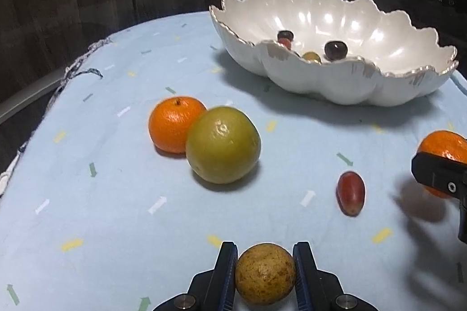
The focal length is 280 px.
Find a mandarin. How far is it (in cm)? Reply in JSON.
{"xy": [446, 148], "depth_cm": 13.7}
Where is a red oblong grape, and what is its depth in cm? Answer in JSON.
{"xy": [351, 193], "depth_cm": 16.8}
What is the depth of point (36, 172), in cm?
17.4
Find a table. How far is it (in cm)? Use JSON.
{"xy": [57, 279], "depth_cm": 12.6}
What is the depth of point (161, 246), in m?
0.150
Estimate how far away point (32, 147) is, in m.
0.189
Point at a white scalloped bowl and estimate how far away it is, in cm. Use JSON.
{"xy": [358, 86], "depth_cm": 19.6}
